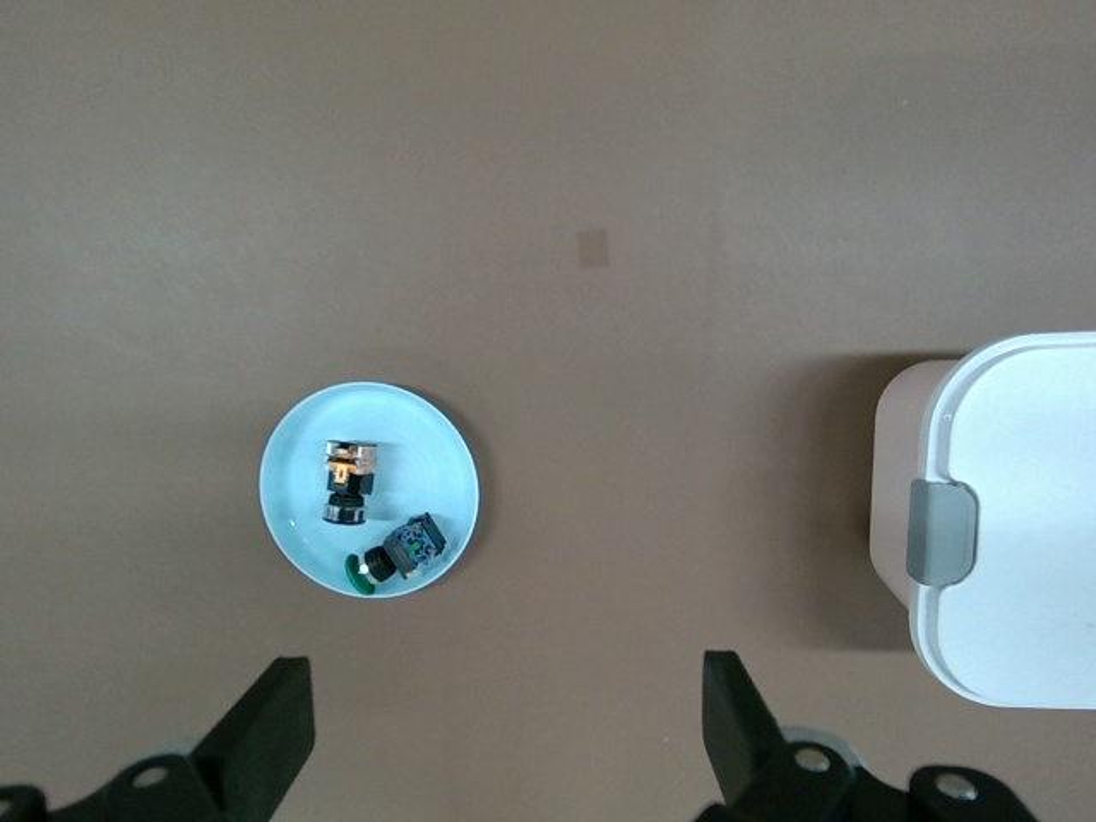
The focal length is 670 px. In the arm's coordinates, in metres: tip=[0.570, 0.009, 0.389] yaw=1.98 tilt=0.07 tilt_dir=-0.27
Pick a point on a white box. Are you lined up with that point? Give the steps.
White box: at (1028, 514)
Where the gripper would land: (563, 423)
Offset right in the picture ≈ 0.286 m
Offset up in the picture ≈ -0.035 m
Picture right, in the arm's axes = (cos(yaw), sin(yaw)) = (cos(1.98), sin(1.98)) = (-0.398, 0.917)
Picture up, in the arm's axes = (-sin(yaw), cos(yaw)) = (-0.917, -0.398)
Move = offset right × picture right + offset up × picture up = 0.286 × (-0.398, 0.917) + (-0.035) × (-0.917, -0.398) = (-0.082, 0.276) m
Goal = tip + move = (0.570, 0.009) + (-0.082, 0.276) = (0.488, 0.285) m
Distance to move = √((-0.082)² + 0.276²) = 0.288 m
Lined up (within 0.02 m)? 0.288 ≥ 0.02, so no
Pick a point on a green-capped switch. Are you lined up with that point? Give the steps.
Green-capped switch: at (399, 553)
Where the gripper would land: (563, 423)
Offset right in the picture ≈ -0.135 m
Offset up in the picture ≈ -0.103 m
Picture right, in the arm's axes = (cos(yaw), sin(yaw)) = (cos(1.98), sin(1.98)) = (-0.398, 0.917)
Picture up, in the arm's axes = (-sin(yaw), cos(yaw)) = (-0.917, -0.398)
Move = offset right × picture right + offset up × picture up = -0.135 × (-0.398, 0.917) + (-0.103) × (-0.917, -0.398) = (0.148, -0.083) m
Goal = tip + move = (0.570, 0.009) + (0.148, -0.083) = (0.718, -0.074) m
Distance to move = √(0.148² + (-0.083)²) = 0.170 m
Lined up (within 0.02 m)? 0.170 ≥ 0.02, so no
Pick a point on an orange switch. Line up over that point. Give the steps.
Orange switch: at (348, 482)
Where the gripper would land: (563, 423)
Offset right in the picture ≈ -0.171 m
Offset up in the picture ≈ -0.039 m
Picture right, in the arm's axes = (cos(yaw), sin(yaw)) = (cos(1.98), sin(1.98)) = (-0.398, 0.917)
Picture up, in the arm's axes = (-sin(yaw), cos(yaw)) = (-0.917, -0.398)
Move = offset right × picture right + offset up × picture up = -0.171 × (-0.398, 0.917) + (-0.039) × (-0.917, -0.398) = (0.104, -0.141) m
Goal = tip + move = (0.570, 0.009) + (0.104, -0.141) = (0.674, -0.132) m
Distance to move = √(0.104² + (-0.141)²) = 0.175 m
Lined up before moving (within 0.02 m)? 0.175 ≥ 0.02, so no
